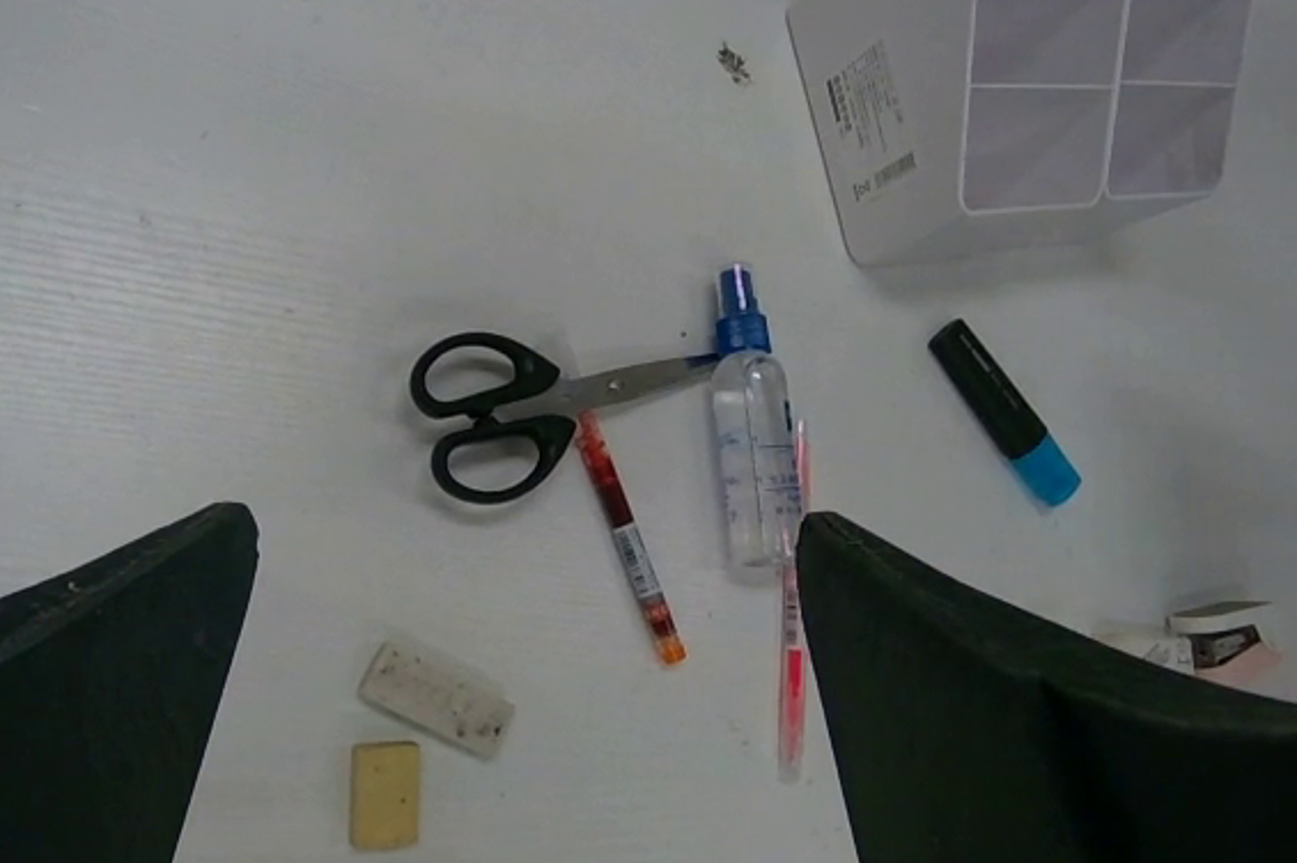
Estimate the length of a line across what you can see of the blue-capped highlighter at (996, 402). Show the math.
True size ≈ 10.7 cm
Edge pixels: (944, 329), (1067, 501)
Size in the image = sqrt((1067 - 944)^2 + (501 - 329)^2) = 211 px
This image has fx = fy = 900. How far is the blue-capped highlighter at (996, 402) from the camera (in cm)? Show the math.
Depth = focal length * true size / size in the image = 900 * 10.7 / 211 = 45.6 cm
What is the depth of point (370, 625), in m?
0.322
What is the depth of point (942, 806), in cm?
9.4
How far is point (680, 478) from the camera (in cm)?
38.1
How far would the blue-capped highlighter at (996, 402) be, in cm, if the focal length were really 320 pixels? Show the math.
Depth = focal length * true size / size in the image = 320 * 10.7 / 211 = 16.2 cm
